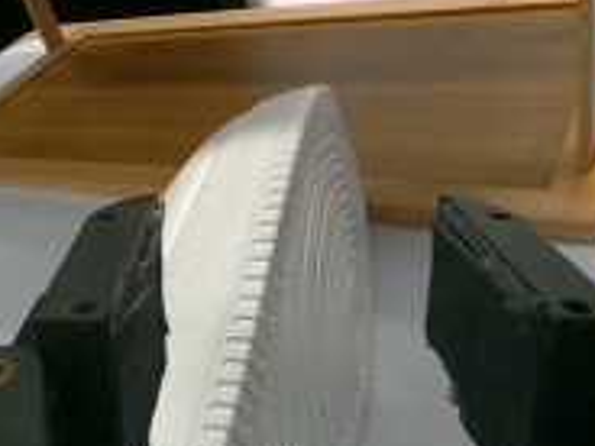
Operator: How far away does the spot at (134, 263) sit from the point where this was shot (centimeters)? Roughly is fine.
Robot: About 8 centimeters from the camera.
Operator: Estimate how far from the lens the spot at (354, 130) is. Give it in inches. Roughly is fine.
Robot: Estimated at 15 inches.
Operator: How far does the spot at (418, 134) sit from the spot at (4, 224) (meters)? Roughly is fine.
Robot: Around 0.24 meters, point to point.
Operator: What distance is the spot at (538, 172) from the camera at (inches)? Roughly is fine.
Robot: Roughly 13 inches.
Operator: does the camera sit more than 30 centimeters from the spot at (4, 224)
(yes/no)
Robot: Yes.
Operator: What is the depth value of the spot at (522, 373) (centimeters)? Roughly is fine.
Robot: That's 8 centimeters.
